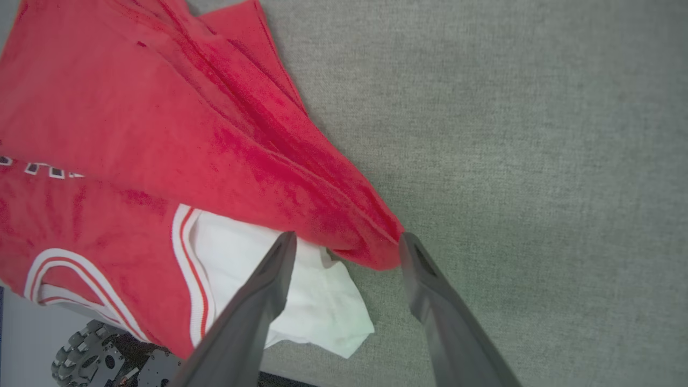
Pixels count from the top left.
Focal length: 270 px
Prompt: What's the z-distance of the spot at pixel (630,155) from the camera? In millimetres, please. Answer in JSON.
Response: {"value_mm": 114}

Prompt: What's the z-distance of the spot at pixel (414,279) from the camera? In millimetres, please. Answer in JSON.
Response: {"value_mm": 83}

Prompt: What's the z-distance of the spot at pixel (578,115) from the camera? In millimetres, please. Answer in JSON.
Response: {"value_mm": 119}

Prompt: What's the z-distance of the spot at pixel (405,213) from the camera? In millimetres, please. Answer in JSON.
Response: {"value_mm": 135}

Prompt: What's the z-distance of the spot at pixel (478,80) from the camera? In millimetres, please. Answer in JSON.
Response: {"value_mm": 127}

